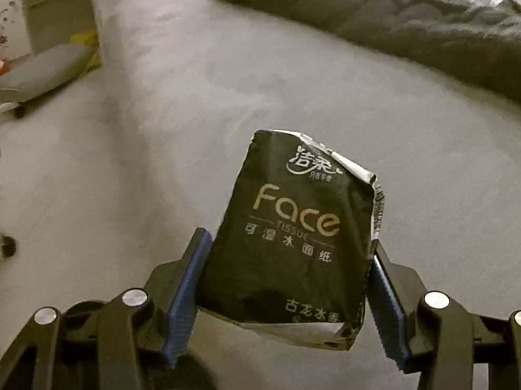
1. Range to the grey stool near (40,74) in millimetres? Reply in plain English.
The camera is separated from the grey stool near (40,74) by 970 millimetres.
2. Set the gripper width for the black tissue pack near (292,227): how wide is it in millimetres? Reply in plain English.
Measured across, the black tissue pack near (292,227) comes to 52 millimetres.
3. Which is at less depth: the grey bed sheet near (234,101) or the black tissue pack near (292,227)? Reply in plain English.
When the grey bed sheet near (234,101) and the black tissue pack near (292,227) are compared by distance to the camera, the closer is the black tissue pack.
